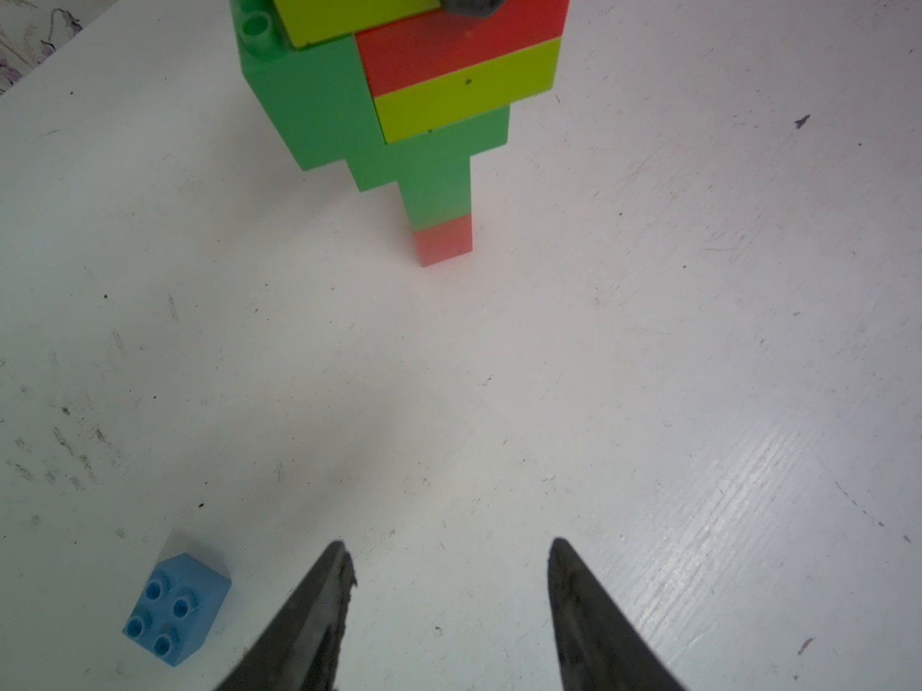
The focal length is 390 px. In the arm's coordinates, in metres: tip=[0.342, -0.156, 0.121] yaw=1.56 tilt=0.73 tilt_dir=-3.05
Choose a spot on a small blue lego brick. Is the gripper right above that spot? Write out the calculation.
Small blue lego brick: pixel (177, 608)
Where the gripper would land: (471, 501)
Error right in the image ≈ -0.138 m
Error up in the image ≈ -0.042 m
Image right, in the arm's axes = (cos(yaw), sin(yaw)) = (cos(1.56), sin(1.56)) = (0.011, 1.000)
Image up, in the arm's axes = (-sin(yaw), cos(yaw)) = (-1.000, 0.011)
Move = error right × image right + error up × image up = -0.138 × (0.011, 1.000) + (-0.042) × (-1.000, 0.011) = (0.040, -0.138) m
Goal = tip + move = (0.342, -0.156) + (0.040, -0.138) = (0.382, -0.294) m
Length of the move = √(0.040² + (-0.138)²) = 0.144 m
Lined up (within 0.02 m)? 0.144 ≥ 0.02, so no
